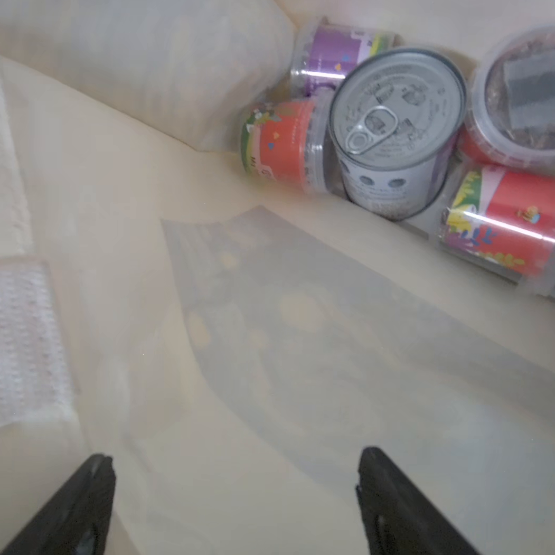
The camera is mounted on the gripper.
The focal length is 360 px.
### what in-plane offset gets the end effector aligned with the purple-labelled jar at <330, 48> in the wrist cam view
6.4 centimetres right and 11.0 centimetres up

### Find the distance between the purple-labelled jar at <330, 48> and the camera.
25.5 centimetres

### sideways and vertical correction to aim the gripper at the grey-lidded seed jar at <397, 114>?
9.5 centimetres right and 7.3 centimetres up

